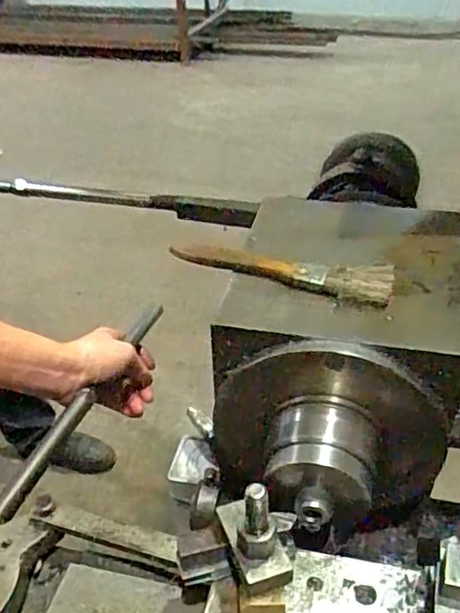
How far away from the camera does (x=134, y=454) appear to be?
1610 mm

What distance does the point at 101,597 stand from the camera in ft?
1.213

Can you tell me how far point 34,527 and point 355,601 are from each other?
8.75 inches

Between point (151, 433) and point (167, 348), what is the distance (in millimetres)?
351

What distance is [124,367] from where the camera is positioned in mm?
569

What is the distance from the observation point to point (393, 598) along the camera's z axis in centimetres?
32.6

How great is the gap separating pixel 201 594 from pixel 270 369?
0.498 ft

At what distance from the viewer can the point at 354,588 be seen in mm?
332

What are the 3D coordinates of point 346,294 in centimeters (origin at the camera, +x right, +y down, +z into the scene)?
(7.3, -0.5, 38.8)

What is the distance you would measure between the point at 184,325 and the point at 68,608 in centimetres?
157.7

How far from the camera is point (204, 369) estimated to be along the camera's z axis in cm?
198.3

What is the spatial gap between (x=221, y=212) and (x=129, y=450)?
1.087 metres

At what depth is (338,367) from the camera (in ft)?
1.173

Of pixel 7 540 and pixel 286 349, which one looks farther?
pixel 7 540

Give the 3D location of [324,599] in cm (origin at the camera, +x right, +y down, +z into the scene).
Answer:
(5.4, 16.7, 32.8)

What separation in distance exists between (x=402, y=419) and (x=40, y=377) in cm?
30.5

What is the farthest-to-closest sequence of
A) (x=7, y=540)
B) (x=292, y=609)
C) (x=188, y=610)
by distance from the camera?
(x=7, y=540) → (x=188, y=610) → (x=292, y=609)

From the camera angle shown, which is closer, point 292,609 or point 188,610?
point 292,609

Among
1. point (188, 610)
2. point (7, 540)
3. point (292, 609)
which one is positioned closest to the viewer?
point (292, 609)

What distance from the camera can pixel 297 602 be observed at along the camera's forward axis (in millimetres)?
326

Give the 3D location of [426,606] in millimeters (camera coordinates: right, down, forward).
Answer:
(109, 166, 319)

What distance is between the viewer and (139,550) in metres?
0.381

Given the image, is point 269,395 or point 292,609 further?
point 269,395
